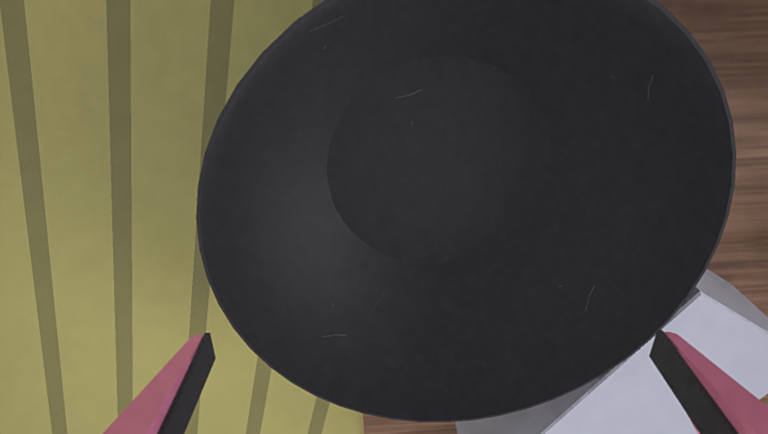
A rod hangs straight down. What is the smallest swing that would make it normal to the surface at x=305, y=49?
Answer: Around 60 degrees
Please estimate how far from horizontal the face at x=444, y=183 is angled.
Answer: Around 0 degrees
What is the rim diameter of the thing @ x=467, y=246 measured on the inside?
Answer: Around 15.6 centimeters
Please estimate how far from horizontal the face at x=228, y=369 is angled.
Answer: Around 0 degrees
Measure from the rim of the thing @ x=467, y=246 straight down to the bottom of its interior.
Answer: Around 5.5 centimeters
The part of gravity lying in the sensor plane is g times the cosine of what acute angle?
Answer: Around 60 degrees
